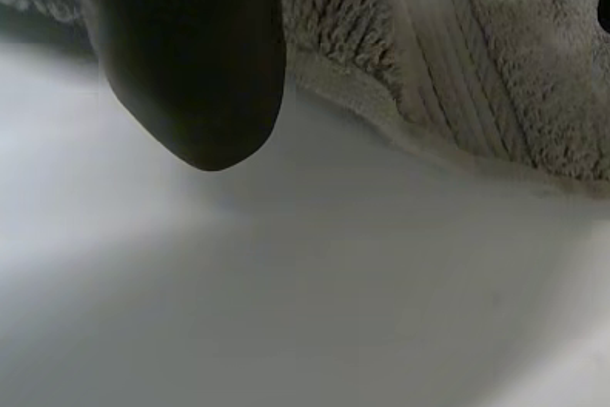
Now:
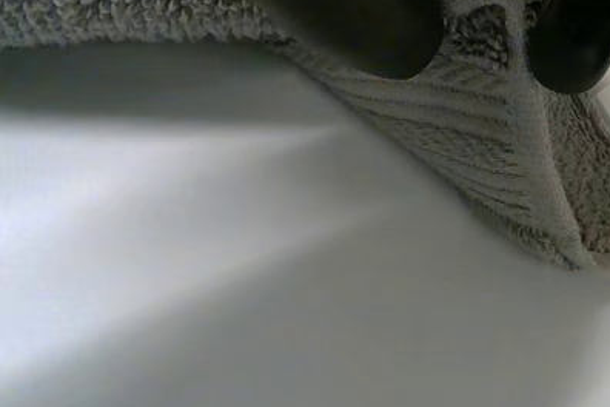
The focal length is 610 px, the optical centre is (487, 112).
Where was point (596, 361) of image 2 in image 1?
[598, 263]
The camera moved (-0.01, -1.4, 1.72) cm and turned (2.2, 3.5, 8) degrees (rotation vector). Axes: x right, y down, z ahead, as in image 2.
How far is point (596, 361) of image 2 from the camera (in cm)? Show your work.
In image 1: (598, 263)
Lens distortion: small
Corrected for the turn = (598, 263) rotated by (-2.2, -3.5, -8) degrees = (582, 272)
Disparity in y = 272 − 361 = -89 px
Pixels from centre = 272 − 112 = 160 px
Depth = (focal length × move down − pixels from centre × move ahead) / disparity = (610 × (-1.4) − 160 × 1.72) / (-89) = (-854 − 275.2) / (-89) = -1129.2 / (-89) = 12.7 cm
